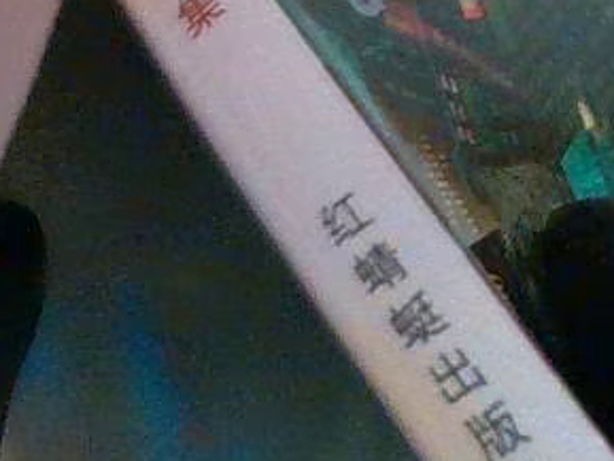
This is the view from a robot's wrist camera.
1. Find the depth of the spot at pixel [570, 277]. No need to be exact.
9 cm.
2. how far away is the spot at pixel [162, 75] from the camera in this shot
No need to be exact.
6 cm.
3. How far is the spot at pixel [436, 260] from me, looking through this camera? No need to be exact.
6 cm.
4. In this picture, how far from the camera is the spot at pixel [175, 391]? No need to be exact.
10 cm.
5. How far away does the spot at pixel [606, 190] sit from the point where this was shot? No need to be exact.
13 cm.
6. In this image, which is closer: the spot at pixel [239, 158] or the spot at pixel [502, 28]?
The spot at pixel [239, 158].
